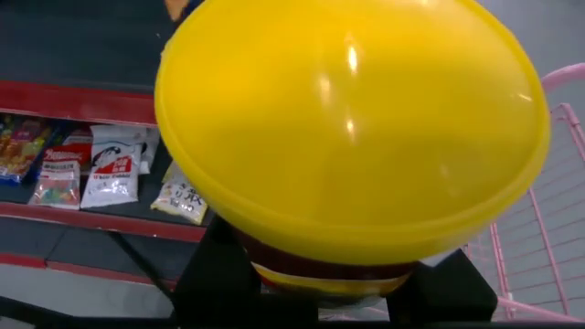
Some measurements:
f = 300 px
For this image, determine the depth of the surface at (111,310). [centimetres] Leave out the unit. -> 104.1
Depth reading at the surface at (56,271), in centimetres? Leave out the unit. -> 108.4
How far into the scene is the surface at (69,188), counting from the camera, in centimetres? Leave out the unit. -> 71.9
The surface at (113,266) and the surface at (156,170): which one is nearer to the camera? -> surface at (156,170)
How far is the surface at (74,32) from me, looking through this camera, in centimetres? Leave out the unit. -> 40.4
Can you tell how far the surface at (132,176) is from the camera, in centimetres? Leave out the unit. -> 72.0
